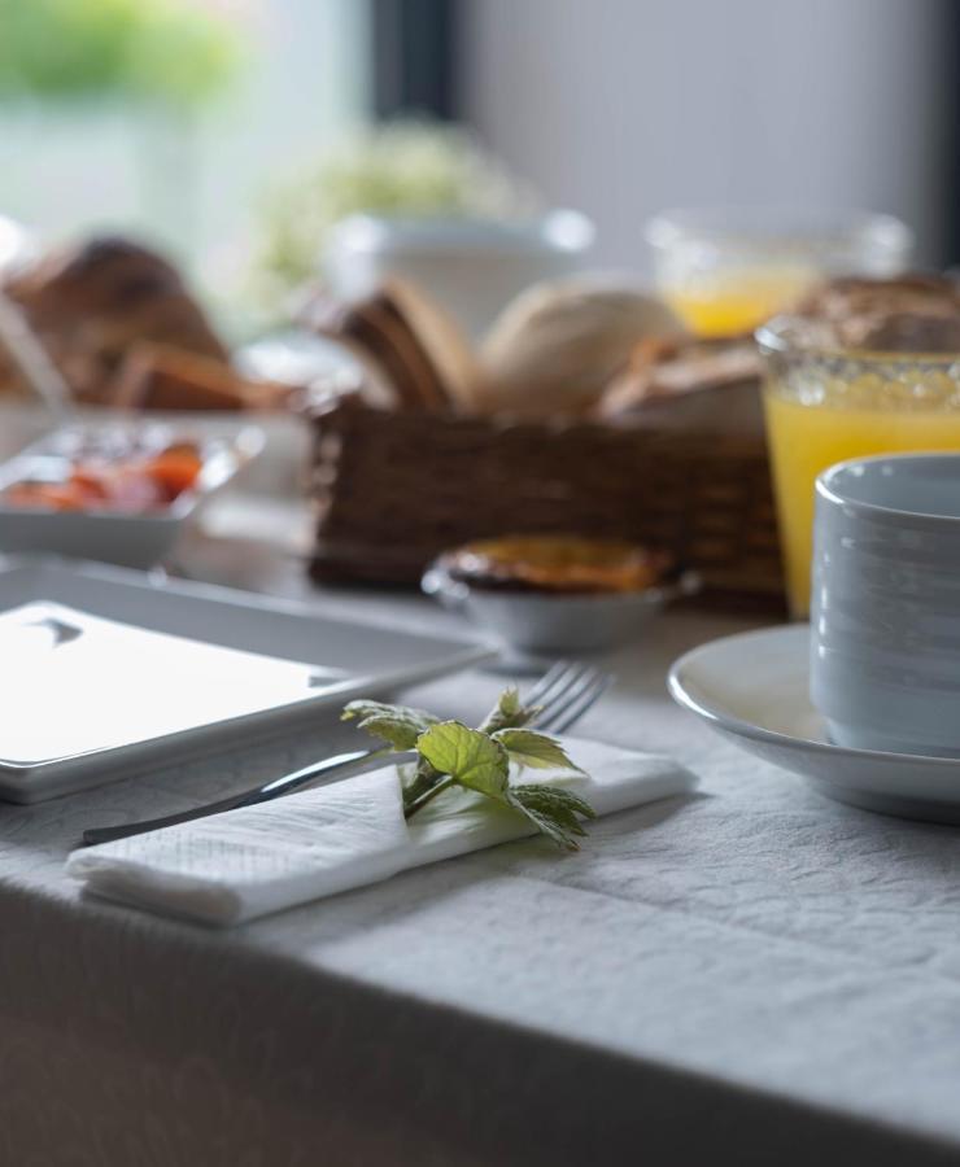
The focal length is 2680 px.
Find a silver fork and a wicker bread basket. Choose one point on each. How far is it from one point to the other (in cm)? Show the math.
Silver fork: at (546, 693), depth ~ 93.5 cm
Wicker bread basket: at (540, 493), depth ~ 112.4 cm
Offset in the image plane ~ 7.6 cm
Depth offset = 112.4 - 93.5 = 18.9 cm
Total distance = sqrt(offset in the image plane**2 + depth offset**2) = sqrt(7.6**2 + 18.9**2) = 20.4 cm
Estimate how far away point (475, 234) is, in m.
1.403
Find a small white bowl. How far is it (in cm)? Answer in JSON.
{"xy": [554, 613], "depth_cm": 101.3}
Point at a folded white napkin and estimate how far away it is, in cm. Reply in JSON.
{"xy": [341, 836], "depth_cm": 78.1}
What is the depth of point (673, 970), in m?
0.733
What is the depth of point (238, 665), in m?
0.953
